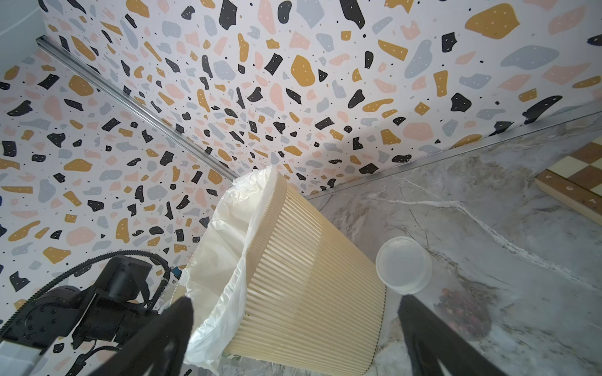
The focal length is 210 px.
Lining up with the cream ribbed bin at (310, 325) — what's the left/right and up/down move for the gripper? right by 17 mm, down by 195 mm
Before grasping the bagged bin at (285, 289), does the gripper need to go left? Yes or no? yes
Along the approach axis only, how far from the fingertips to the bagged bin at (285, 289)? 119 mm
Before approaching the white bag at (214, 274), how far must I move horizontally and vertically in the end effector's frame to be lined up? left by 166 mm, down by 245 mm
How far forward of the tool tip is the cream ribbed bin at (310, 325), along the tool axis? 114 mm
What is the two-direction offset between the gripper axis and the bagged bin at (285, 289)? left by 15 mm, down by 136 mm
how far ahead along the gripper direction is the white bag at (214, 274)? 238 mm
